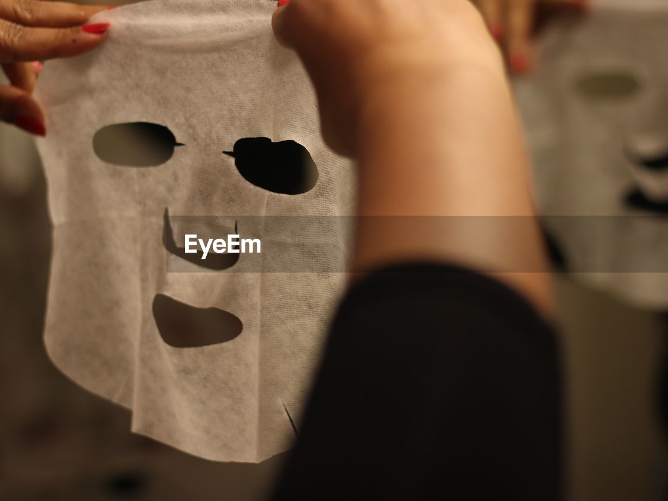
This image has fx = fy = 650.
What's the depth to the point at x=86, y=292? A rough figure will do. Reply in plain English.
The camera is 34 cm from the point at x=86, y=292.
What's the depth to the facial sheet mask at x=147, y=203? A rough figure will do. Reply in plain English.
Roughly 33 cm.
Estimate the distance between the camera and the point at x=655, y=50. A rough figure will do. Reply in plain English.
About 41 cm from the camera.
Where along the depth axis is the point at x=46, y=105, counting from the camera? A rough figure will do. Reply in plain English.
About 34 cm.
